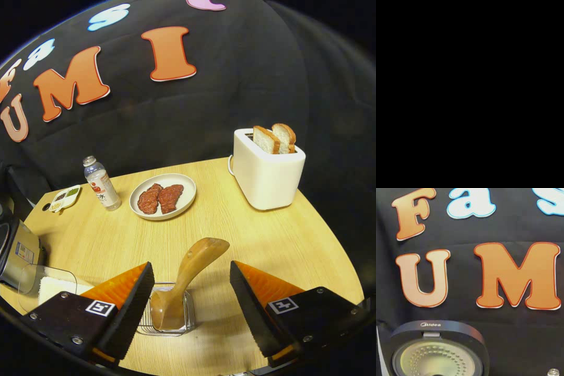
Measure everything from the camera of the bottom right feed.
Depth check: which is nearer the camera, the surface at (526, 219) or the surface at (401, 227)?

The surface at (526, 219).

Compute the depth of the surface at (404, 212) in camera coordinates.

About 100.4 cm.

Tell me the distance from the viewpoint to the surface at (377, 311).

About 107.0 cm.

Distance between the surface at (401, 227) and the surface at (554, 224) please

About 78.0 cm.

